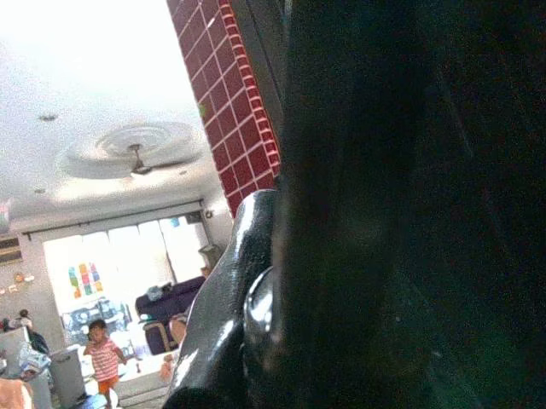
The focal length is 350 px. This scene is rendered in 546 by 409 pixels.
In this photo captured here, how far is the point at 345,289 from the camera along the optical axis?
0.062 meters

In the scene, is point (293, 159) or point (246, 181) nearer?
point (293, 159)

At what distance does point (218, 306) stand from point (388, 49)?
0.054 m

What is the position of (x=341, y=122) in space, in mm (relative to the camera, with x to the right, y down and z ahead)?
(10, -13, 54)

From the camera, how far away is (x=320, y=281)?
62 mm

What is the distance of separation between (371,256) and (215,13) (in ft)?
2.208

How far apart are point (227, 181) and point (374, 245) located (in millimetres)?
579

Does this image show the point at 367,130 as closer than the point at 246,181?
Yes

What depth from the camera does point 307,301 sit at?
0.207ft

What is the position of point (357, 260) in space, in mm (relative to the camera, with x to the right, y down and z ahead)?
(15, 10, 61)

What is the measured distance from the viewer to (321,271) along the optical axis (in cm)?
6.1

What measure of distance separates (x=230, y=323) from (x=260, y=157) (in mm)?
515

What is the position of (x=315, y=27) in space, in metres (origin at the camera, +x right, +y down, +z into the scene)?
(0.006, -0.026, 0.051)

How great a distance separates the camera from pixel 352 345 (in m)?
0.065

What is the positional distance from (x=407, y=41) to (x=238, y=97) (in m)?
0.568

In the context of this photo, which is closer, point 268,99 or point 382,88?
point 382,88

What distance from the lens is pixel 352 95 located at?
2.07 inches

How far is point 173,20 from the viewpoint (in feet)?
2.303

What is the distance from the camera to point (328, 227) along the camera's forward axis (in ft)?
0.194

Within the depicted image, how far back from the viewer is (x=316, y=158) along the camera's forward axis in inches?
2.22
